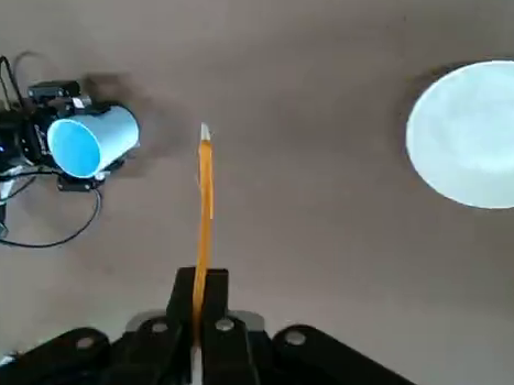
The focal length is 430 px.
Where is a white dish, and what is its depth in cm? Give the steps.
Location: (493, 130)
Opposite edges: (493, 62), (493, 207)
Size in pixels = 207 - 62 = 145 px
True size ≈ 11.6 cm
Distance = focal length × true size / size in pixels = 430 × 11.6 / 145 = 34.4 cm
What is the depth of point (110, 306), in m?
0.698
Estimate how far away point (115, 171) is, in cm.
58.2
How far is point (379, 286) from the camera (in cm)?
46.5
